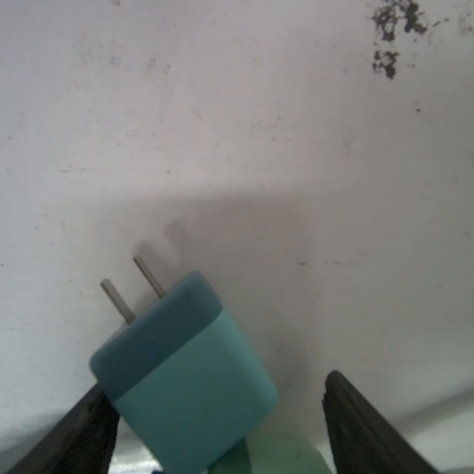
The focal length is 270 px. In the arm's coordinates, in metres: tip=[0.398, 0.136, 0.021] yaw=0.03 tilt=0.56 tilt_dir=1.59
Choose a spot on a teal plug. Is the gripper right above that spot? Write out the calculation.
Teal plug: pixel (184, 379)
Going straight down, the gripper lands at: (221, 385)
Gap right in the image ≈ -0.010 m
Gap up in the image ≈ 0.010 m
Image right, in the arm's axes = (cos(yaw), sin(yaw)) = (cos(0.03), sin(0.03)) = (1.000, 0.030)
Image up, in the arm's axes = (-sin(yaw), cos(yaw)) = (-0.030, 1.000)
Move = gap right * image right + gap up * image up = -0.010 * (1.000, 0.030) + 0.010 * (-0.030, 1.000) = (-0.010, 0.010) m
Goal = tip + move = (0.398, 0.136) + (-0.010, 0.010) = (0.388, 0.146) m
Length of the move = sqrt((-0.010)^2 + 0.010^2) = 0.014 m
Lined up (within 0.02 m)? 0.014 < 0.02, so yes
